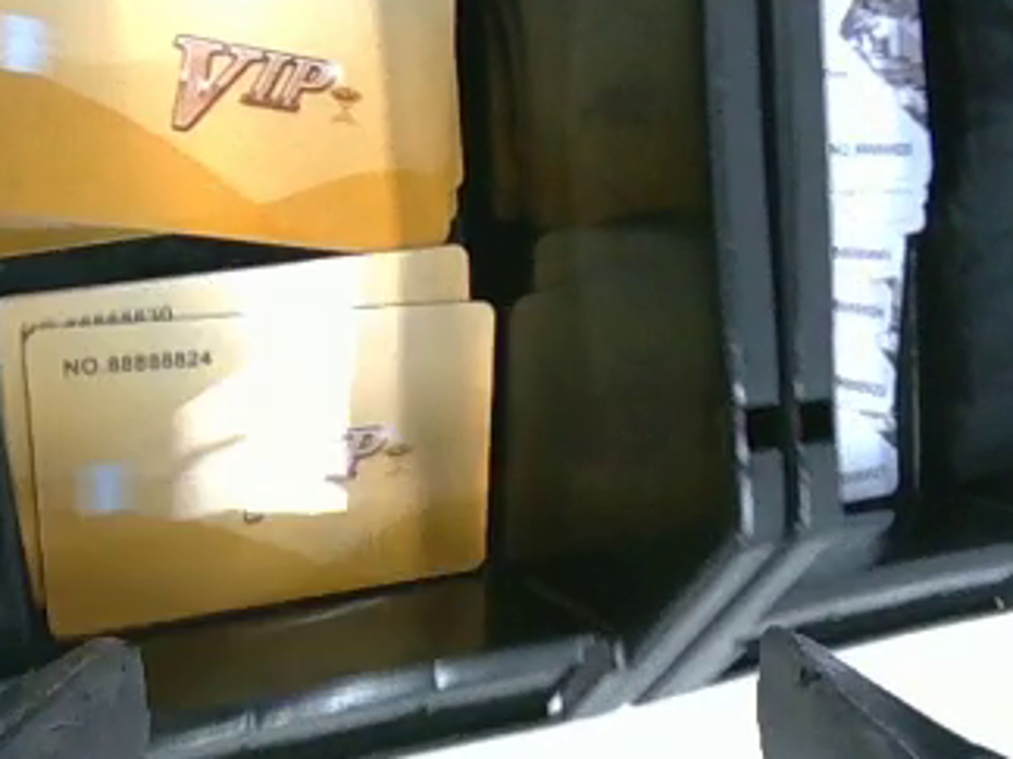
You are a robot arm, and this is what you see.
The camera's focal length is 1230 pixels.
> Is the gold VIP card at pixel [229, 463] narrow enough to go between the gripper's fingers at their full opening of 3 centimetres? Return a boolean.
False
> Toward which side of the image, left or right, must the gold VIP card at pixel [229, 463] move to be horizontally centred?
right
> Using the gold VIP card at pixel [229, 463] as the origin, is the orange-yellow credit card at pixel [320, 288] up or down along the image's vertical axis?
up
